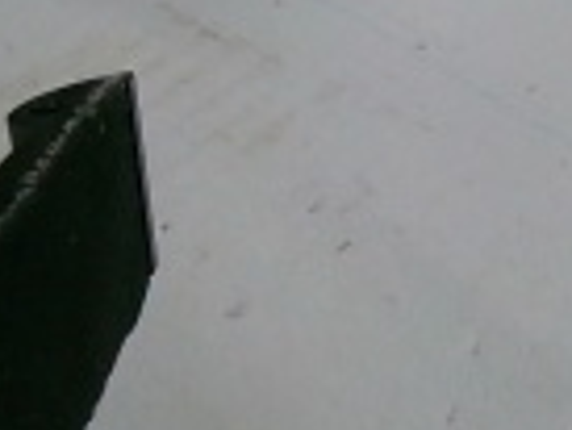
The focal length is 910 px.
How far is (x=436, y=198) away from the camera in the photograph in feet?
0.779

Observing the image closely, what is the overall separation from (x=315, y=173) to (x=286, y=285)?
0.039 meters

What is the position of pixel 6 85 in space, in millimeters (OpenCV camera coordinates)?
(-78, -37, 265)

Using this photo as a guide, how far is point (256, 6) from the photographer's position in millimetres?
295

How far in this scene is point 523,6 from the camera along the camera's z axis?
0.300m

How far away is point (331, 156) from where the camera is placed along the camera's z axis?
24.7cm

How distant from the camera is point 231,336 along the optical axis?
0.681ft

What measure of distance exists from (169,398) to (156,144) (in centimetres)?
7.8

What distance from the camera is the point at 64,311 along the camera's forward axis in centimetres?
9.1

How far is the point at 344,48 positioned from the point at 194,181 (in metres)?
0.072

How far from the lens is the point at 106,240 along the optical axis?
0.103 m

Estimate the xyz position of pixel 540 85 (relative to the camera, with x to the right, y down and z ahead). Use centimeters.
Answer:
(7.8, -4.0, 27.1)

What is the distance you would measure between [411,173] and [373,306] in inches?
1.84

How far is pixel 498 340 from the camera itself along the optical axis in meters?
0.207

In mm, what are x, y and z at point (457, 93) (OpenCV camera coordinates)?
(51, -36, 267)

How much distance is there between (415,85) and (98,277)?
0.186m

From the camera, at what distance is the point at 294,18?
0.955ft

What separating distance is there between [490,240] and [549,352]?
0.115ft
